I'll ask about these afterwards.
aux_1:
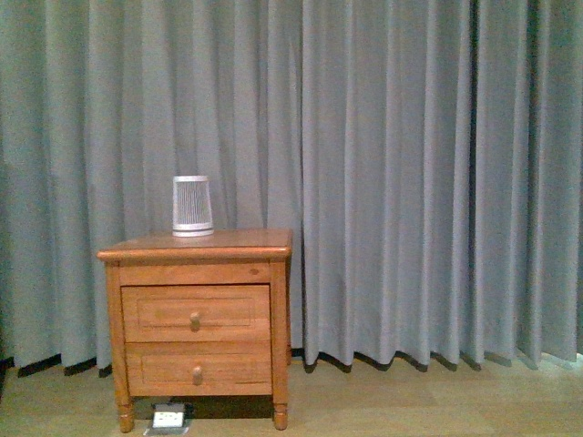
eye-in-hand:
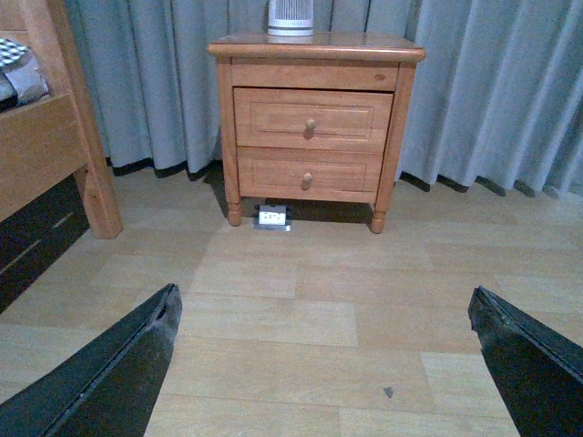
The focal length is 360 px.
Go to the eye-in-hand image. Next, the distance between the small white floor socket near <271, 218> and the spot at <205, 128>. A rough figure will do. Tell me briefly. 0.40 metres
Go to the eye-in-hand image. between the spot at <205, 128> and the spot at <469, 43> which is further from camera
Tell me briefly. The spot at <205, 128>, by depth.
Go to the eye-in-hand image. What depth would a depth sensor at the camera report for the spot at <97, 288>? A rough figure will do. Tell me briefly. I'd estimate 0.85 metres.
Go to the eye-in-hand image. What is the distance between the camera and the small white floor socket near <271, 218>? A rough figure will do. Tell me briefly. Around 1.10 metres.
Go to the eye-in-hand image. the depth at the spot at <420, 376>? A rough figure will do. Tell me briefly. Around 0.66 metres.
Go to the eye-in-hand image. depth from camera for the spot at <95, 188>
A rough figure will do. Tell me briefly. I'd say 0.92 metres.
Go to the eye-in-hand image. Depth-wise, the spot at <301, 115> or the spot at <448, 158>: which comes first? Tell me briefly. It's the spot at <301, 115>.
